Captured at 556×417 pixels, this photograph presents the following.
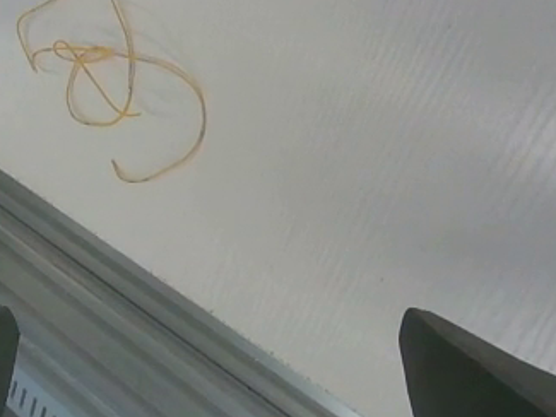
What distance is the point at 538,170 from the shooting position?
0.994 ft

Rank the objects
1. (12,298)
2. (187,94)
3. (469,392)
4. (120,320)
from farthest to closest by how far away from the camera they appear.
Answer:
(12,298) → (120,320) → (187,94) → (469,392)

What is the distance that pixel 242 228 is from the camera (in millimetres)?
379

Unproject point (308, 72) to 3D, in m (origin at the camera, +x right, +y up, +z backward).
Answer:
(0.015, 0.070, -0.352)

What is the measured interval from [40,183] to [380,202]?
24.8cm

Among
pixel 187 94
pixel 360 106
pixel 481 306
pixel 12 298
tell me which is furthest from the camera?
pixel 12 298

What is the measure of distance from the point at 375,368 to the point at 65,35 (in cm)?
28.6

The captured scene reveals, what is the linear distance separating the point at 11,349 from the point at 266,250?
238 millimetres

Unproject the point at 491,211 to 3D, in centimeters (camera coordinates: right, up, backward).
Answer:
(9.6, -0.2, -31.3)

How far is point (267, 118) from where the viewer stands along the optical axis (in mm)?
365

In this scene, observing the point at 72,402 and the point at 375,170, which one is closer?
the point at 375,170

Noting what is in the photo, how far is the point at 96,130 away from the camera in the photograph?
1.397ft

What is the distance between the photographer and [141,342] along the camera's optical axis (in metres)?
0.423

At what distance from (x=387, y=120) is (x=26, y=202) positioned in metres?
0.272

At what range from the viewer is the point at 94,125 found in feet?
1.394

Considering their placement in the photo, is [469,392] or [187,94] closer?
[469,392]

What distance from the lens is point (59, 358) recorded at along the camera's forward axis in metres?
0.459

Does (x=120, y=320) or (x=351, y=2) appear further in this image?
(x=120, y=320)

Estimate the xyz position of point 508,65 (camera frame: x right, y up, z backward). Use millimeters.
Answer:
(100, 62, -306)

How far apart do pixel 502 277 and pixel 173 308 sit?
19.4 centimetres

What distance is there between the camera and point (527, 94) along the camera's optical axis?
304 mm

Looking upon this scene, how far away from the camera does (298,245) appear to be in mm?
362

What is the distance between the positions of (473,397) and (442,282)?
0.220m
